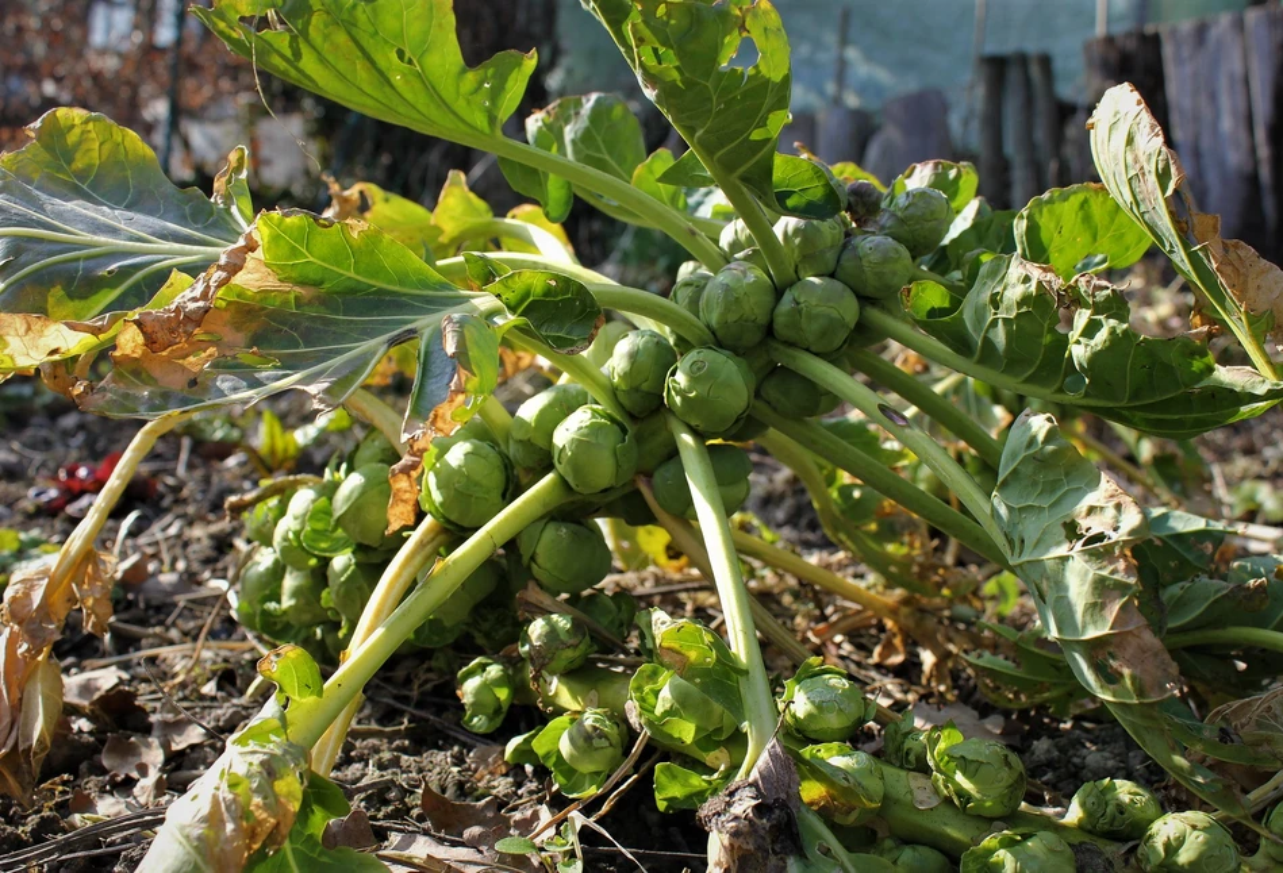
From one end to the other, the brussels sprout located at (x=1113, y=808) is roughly 34 mm.
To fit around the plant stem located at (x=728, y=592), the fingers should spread 11 mm.
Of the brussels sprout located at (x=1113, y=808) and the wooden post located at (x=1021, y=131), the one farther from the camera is the wooden post.
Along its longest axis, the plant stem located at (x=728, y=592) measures 143 mm.
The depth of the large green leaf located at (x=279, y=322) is 601 mm.
